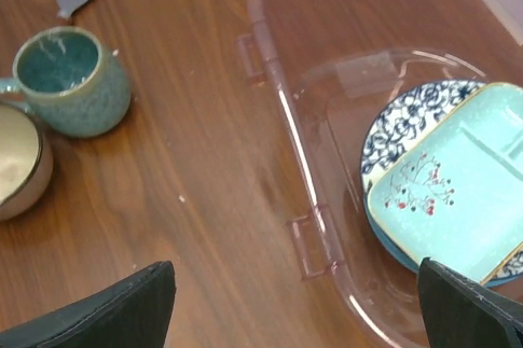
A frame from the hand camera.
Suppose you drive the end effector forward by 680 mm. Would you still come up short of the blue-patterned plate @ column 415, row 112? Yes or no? no
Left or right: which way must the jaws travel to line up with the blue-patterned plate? right
